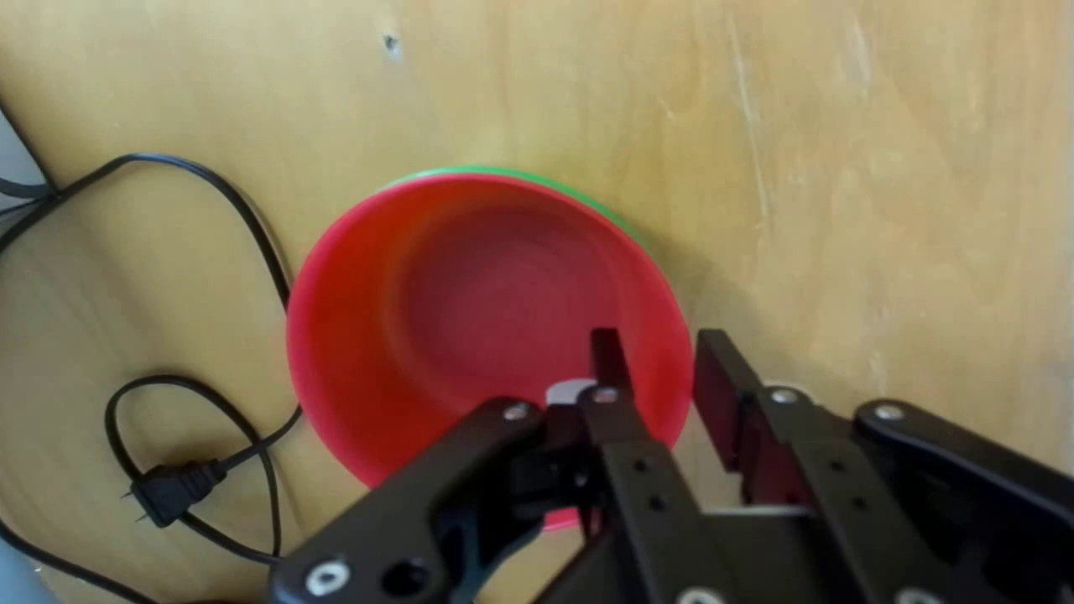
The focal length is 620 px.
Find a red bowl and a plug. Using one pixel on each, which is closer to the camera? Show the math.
Red bowl: pixel (460, 282), depth ~ 21.9 cm
Plug: pixel (169, 487), depth ~ 26.4 cm
Comparison: 21.9 < 26.4
Closer: red bowl
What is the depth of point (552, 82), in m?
0.195
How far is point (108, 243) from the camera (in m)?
0.239
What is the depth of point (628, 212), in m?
0.209
